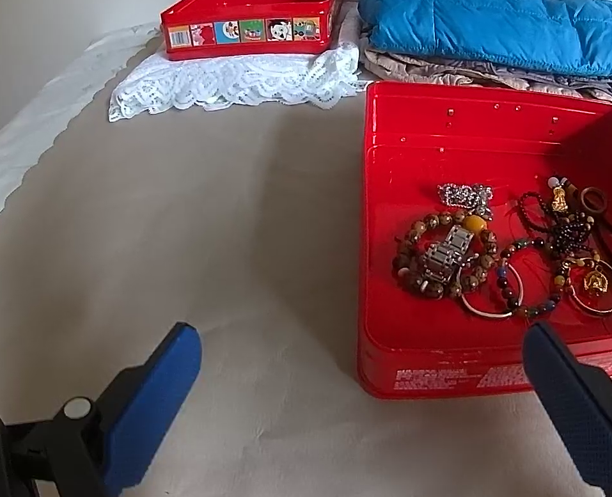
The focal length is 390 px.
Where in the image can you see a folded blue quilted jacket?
(527, 17)

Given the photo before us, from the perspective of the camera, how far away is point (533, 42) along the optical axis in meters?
0.331

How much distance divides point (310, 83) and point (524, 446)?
0.389m

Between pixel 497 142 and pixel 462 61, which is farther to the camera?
pixel 462 61

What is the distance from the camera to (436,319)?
0.764 feet

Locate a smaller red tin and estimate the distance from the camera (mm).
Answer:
(258, 14), 415 mm

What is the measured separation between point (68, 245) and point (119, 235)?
0.056 m

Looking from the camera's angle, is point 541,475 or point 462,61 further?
point 462,61

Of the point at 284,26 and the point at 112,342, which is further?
the point at 284,26

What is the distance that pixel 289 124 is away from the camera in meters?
0.379

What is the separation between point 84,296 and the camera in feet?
0.885

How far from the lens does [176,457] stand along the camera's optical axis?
0.194 m

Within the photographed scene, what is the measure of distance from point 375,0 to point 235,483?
47.3cm

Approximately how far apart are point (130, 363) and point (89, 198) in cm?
18.8

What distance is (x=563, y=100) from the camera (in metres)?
0.272

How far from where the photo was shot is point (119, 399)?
0.076 meters

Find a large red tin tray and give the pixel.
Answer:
(488,339)

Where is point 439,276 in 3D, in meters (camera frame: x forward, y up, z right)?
(0.234, -0.018, 0.083)

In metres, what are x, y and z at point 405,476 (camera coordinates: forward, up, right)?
(0.177, -0.121, 0.048)

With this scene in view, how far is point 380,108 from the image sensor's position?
0.309m
